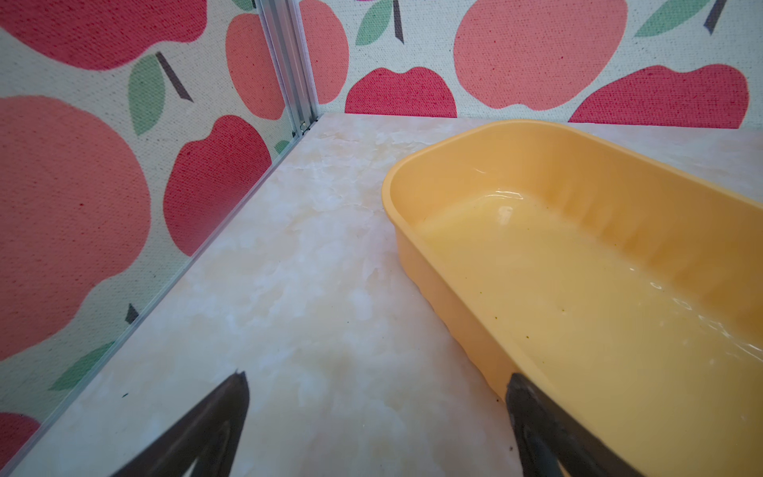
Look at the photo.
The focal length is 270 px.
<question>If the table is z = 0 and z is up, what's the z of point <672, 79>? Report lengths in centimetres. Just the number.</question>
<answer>3.5</answer>
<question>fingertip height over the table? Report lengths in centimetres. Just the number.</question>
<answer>6.7</answer>
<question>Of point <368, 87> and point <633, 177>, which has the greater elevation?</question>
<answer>point <633, 177></answer>
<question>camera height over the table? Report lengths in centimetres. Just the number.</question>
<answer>16.9</answer>
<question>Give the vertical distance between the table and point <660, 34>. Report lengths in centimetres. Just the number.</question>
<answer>7.8</answer>
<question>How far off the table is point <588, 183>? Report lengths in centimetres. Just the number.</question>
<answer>3.6</answer>
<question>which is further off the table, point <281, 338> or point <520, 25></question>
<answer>point <520, 25></answer>
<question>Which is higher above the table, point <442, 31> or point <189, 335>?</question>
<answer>point <442, 31></answer>
